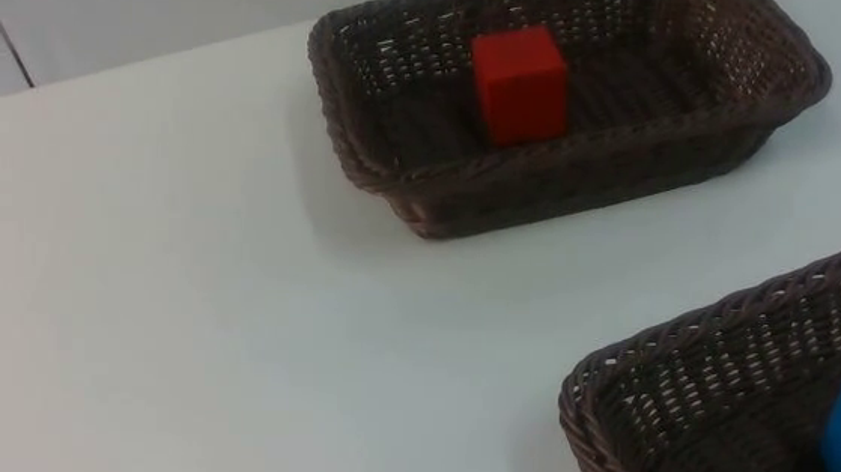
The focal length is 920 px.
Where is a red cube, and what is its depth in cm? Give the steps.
Position in the image: (519, 66)
Opposite edges: (477, 93), (566, 78)
Size in the image = sqrt((566 - 477)^2 + (93 - 78)^2) = 90 px
Real size ≈ 5.5 cm
Distance = focal length * real size / size in the image = 920 * 5.5 / 90 = 56.2 cm
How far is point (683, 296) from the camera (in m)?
0.53
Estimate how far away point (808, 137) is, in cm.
61.0
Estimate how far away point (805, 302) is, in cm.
44.6
